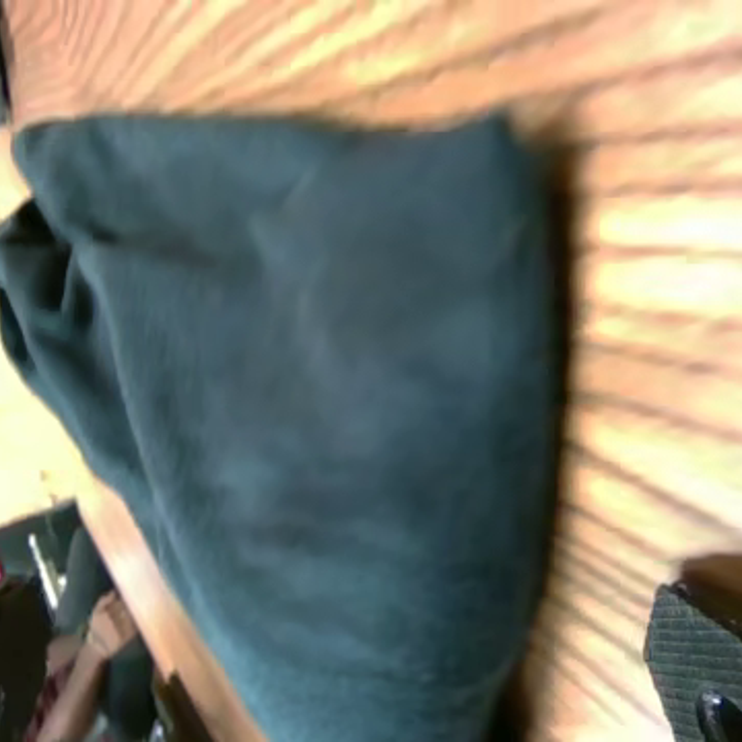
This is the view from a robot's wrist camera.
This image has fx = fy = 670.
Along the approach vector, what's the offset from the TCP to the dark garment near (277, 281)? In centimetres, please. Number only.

5.5

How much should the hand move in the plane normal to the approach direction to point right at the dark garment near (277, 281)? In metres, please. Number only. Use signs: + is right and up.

(-0.015, 0.032)

